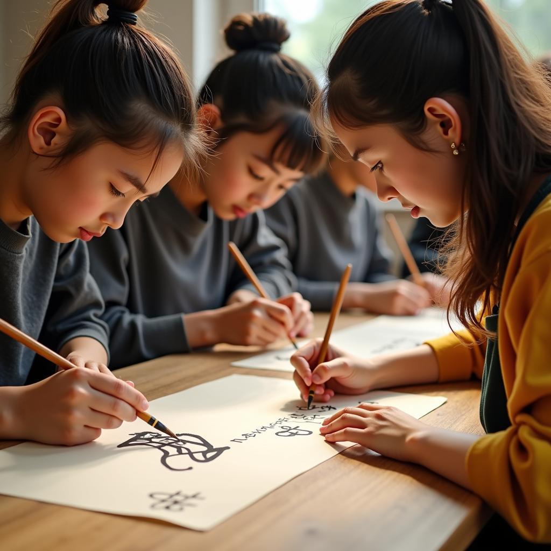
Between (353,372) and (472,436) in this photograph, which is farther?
(353,372)

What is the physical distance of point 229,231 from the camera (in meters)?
1.39

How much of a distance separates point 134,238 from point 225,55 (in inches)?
15.7

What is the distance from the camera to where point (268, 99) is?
46.2 inches

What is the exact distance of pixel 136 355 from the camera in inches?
41.8

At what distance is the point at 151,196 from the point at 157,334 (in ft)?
0.94

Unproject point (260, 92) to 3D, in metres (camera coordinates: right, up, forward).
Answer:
(-0.03, 0.32, 1.17)

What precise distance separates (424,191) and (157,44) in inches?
14.4

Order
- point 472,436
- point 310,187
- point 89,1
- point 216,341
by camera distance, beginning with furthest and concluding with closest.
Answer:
point 310,187, point 216,341, point 89,1, point 472,436

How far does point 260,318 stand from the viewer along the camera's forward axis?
108cm

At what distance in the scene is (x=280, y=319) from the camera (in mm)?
1097

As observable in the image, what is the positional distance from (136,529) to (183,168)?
2.18ft

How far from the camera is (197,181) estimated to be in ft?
4.07

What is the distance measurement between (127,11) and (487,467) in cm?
65

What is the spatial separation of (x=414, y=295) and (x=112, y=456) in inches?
39.3

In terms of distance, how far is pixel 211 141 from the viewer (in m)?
1.06

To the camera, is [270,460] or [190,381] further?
[190,381]

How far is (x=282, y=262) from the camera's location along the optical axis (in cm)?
149

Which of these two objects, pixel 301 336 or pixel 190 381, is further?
pixel 301 336

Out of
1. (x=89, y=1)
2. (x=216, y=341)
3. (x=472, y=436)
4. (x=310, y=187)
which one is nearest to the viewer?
(x=472, y=436)

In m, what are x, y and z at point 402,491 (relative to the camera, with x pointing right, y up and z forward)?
(0.10, -0.17, 0.53)

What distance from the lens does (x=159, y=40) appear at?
831 millimetres

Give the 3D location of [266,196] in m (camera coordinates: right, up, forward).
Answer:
(-0.02, 0.14, 1.22)
